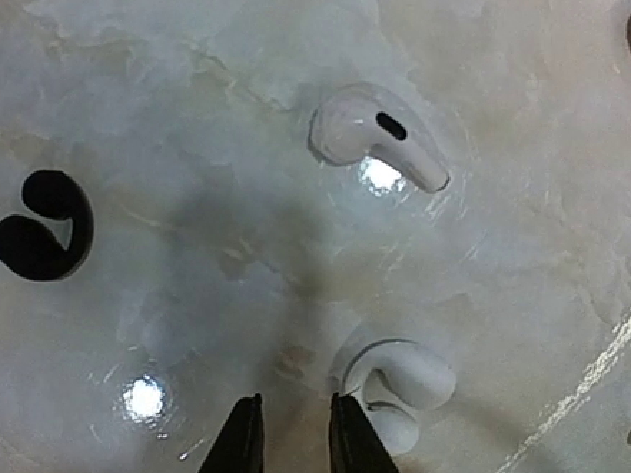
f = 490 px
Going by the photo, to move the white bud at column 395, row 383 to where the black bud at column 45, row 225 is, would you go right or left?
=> Left.
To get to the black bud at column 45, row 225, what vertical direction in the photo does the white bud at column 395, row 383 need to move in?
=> Up.
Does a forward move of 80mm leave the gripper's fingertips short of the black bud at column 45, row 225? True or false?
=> False.
